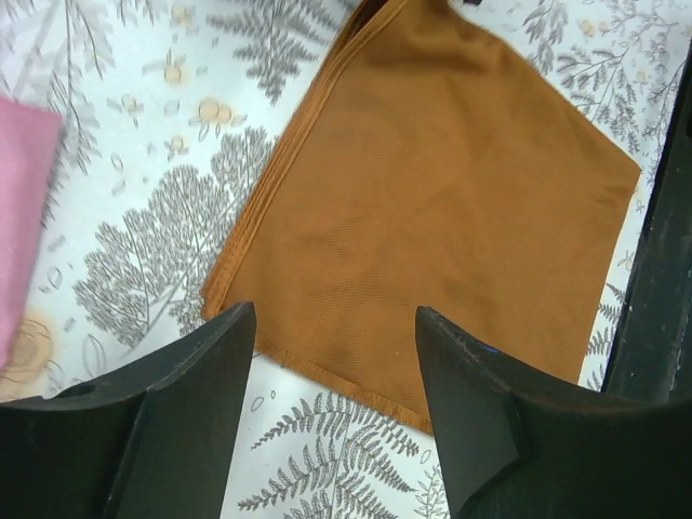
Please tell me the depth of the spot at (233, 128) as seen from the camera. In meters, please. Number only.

0.222

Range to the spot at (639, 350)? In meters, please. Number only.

0.329

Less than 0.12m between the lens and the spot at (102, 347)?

no

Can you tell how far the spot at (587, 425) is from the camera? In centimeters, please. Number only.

4.7

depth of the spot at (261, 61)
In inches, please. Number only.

9.0

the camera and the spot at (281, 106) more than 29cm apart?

no

